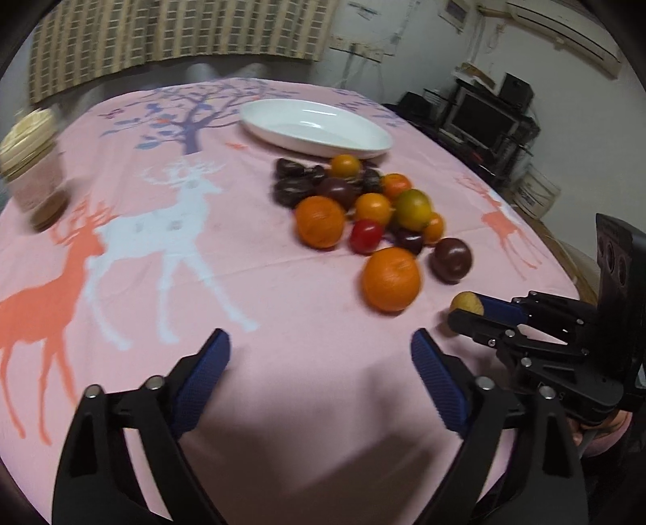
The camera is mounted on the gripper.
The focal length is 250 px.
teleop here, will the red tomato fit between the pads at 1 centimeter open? nope
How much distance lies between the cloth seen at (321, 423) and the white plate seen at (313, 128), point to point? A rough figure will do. 43 centimeters
